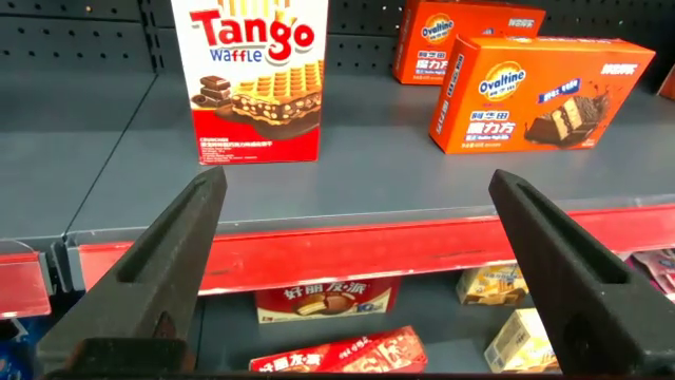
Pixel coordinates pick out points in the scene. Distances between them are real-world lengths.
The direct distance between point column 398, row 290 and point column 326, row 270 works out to 50.8cm.
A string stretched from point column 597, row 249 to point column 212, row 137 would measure 26.6cm.
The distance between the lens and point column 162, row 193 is 25.8cm.
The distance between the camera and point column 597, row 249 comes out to 8.5cm.
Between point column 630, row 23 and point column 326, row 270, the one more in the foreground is point column 326, row 270.
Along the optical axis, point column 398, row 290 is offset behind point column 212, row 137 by 44.3cm.
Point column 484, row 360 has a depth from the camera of 64.0cm.
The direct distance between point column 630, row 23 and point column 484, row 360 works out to 63.4cm.
